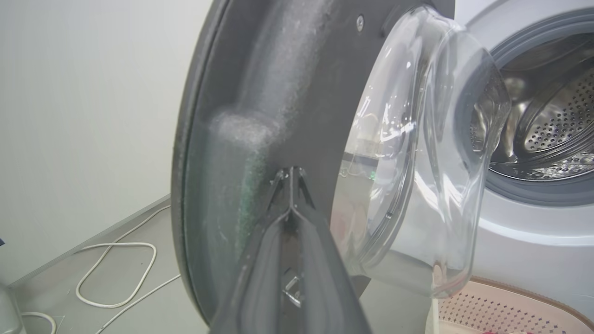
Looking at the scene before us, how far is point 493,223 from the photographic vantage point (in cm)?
48.8

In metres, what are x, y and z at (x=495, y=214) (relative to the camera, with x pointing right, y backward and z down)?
(0.437, -0.480, 0.114)

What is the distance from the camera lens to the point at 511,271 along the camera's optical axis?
493 mm

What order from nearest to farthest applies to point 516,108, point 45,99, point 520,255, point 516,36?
point 516,36, point 520,255, point 45,99, point 516,108

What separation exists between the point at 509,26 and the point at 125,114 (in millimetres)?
922

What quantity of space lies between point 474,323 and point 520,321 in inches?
3.60

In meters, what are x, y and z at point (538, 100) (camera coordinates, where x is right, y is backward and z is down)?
(0.720, -0.636, -0.181)

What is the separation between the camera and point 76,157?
649 mm

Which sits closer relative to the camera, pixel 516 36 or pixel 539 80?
pixel 516 36

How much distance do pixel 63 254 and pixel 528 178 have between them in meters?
1.336

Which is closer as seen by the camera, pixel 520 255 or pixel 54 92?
pixel 520 255

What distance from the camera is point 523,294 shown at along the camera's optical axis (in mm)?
447

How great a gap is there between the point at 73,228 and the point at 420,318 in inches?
42.00

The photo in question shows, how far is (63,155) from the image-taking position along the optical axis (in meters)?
0.631

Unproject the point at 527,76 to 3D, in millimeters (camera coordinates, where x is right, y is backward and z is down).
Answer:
(677, -627, -250)

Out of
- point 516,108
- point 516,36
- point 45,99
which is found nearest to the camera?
point 516,36

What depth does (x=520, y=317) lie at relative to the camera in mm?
458

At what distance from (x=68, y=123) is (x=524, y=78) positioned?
1.308 metres

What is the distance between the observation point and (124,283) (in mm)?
654

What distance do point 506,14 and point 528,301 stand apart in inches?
22.00

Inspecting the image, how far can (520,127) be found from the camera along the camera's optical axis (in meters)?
0.685

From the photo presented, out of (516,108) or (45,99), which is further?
(516,108)

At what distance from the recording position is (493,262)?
1.659ft
